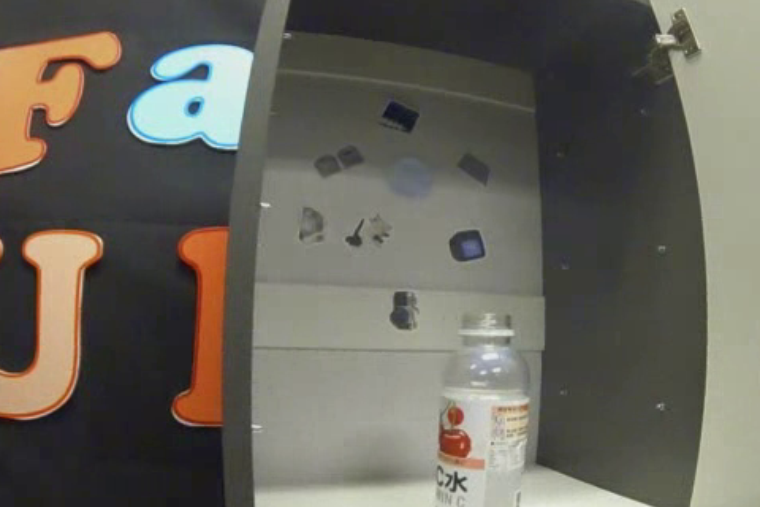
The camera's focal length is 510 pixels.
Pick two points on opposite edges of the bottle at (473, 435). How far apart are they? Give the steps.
Actual size ≈ 6.2 cm
Opposite edges: (437, 435), (525, 437)
Apparent size = sqrt((525 - 437)^2 + (437 - 435)^2) = 88 px
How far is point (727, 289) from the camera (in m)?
0.329
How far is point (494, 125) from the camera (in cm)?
62.0
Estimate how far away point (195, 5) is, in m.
0.725
